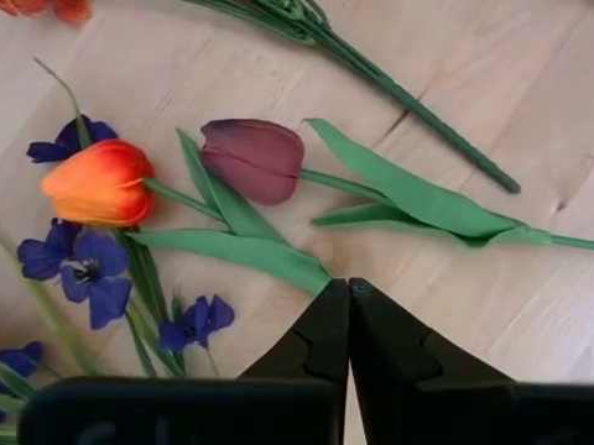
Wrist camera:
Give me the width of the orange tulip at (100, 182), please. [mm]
42 millimetres
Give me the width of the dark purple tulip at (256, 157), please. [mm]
40 millimetres
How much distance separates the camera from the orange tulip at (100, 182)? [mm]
157 millimetres from the camera.
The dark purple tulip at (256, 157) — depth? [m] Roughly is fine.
Roughly 0.16 metres.
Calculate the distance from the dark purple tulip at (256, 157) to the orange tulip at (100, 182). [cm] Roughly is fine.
Roughly 6 centimetres in a straight line.
